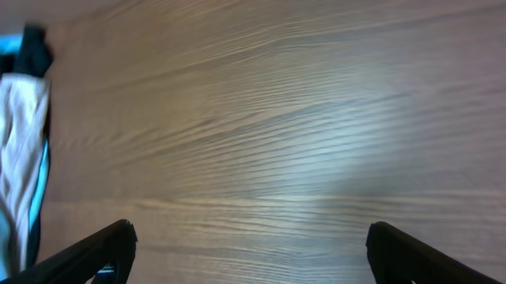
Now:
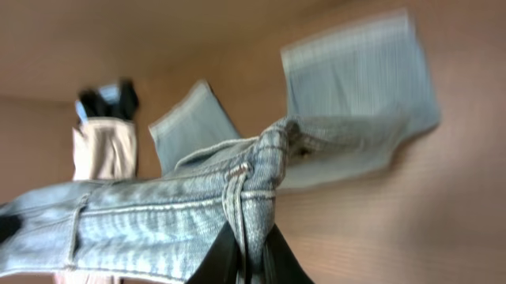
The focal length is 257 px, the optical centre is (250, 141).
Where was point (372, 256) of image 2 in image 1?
[341, 211]
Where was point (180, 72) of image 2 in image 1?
[110, 16]
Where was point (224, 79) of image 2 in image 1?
[167, 22]
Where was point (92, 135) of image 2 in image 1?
out of view
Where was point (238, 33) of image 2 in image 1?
out of view
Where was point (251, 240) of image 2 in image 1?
moved
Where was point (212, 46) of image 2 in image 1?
out of view
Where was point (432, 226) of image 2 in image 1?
[403, 171]
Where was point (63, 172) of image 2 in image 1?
out of view
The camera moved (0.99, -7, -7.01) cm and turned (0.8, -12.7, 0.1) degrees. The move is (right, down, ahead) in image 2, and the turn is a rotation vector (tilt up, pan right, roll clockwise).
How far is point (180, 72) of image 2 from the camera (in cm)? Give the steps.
Match in image 1: (110, 16)
Lens distortion: small
Without the rotation = (110, 16) rotated by (-0.8, 12.7, -0.1) degrees = (177, 31)
Disparity in y = 31 - 72 = -41 px
Pixels from centre = 31 - 141 = -110 px
Depth = (focal length × move down - pixels from centre × move ahead) / disparity = (257 × (-7) - (-110) × (-7.01)) / (-41) = (-1799 - 771.1) / (-41) = -2570.1 / (-41) = 62.7 cm
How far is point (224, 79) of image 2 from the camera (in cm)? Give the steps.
Match in image 1: (167, 22)
Lens distortion: small
Without the rotation = (167, 22) rotated by (-0.8, 12.7, -0.1) degrees = (227, 32)
Disparity in y = 32 - 79 = -47 px
Pixels from centre = 32 - 141 = -109 px
Depth = (focal length × move down - pixels from centre × move ahead) / disparity = (257 × (-7) - (-109) × (-7.01)) / (-47) = (-1799 - 764.09) / (-47) = -2563.09 / (-47) = 54.5 cm
